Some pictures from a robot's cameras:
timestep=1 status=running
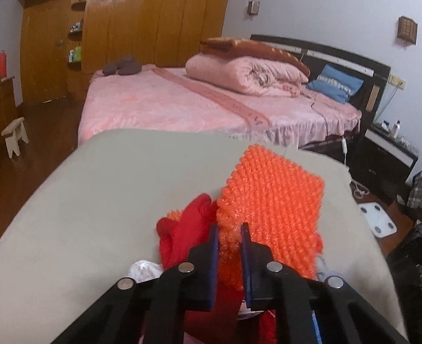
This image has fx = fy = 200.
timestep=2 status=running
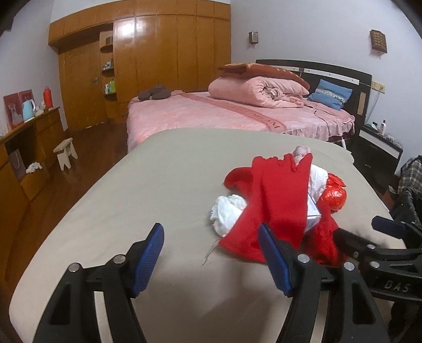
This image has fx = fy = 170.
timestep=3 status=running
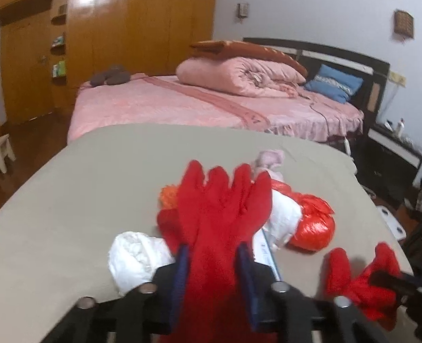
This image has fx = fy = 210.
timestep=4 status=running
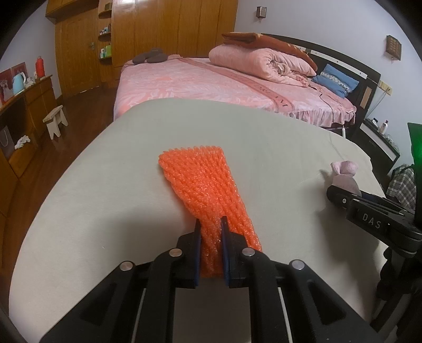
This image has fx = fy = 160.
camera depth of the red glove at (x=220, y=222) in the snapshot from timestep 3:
5 inches
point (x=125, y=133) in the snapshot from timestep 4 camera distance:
8 inches
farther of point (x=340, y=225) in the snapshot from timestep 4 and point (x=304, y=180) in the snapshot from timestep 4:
point (x=304, y=180) in the snapshot from timestep 4
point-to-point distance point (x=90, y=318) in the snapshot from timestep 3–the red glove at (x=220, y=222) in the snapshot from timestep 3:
4 inches
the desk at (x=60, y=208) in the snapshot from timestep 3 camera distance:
8 inches
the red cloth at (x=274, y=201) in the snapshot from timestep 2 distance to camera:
6 inches
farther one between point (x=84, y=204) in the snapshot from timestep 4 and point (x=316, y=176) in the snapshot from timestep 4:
point (x=316, y=176) in the snapshot from timestep 4
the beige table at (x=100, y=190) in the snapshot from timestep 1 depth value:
10 inches
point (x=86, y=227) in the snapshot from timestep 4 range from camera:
4 inches
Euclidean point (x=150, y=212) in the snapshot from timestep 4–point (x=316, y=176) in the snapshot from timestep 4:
8 inches
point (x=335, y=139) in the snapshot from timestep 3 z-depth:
47 inches
